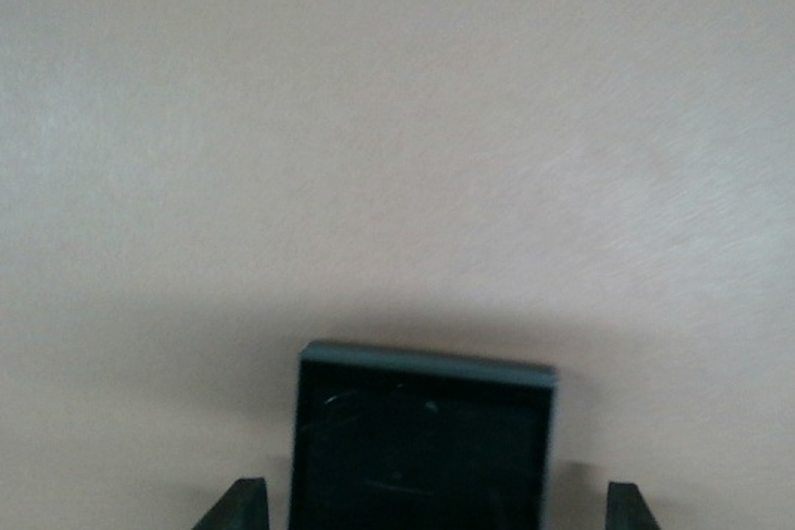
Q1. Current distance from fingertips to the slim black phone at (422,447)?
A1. About 0.023 m.

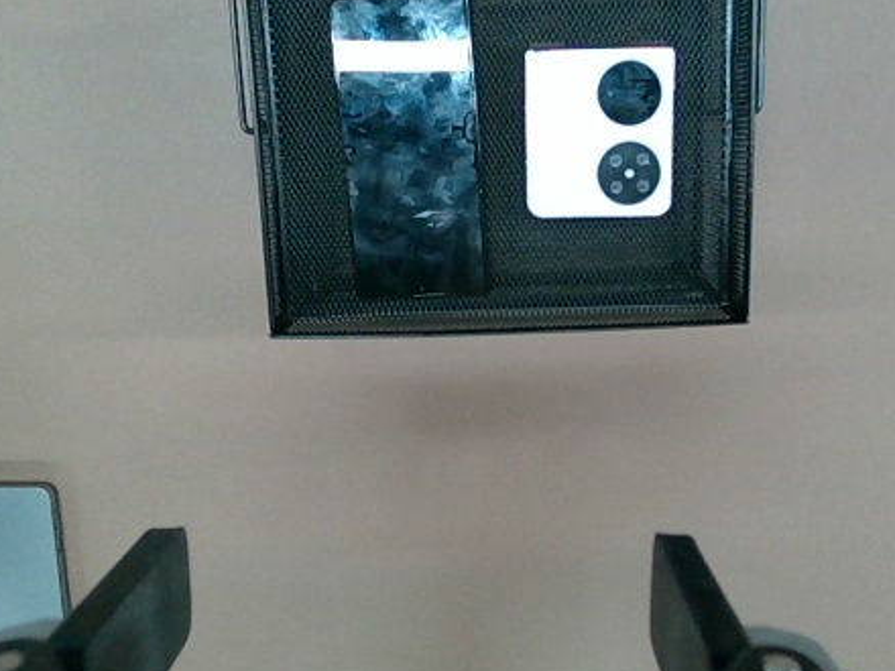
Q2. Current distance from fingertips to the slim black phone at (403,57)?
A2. About 0.293 m.

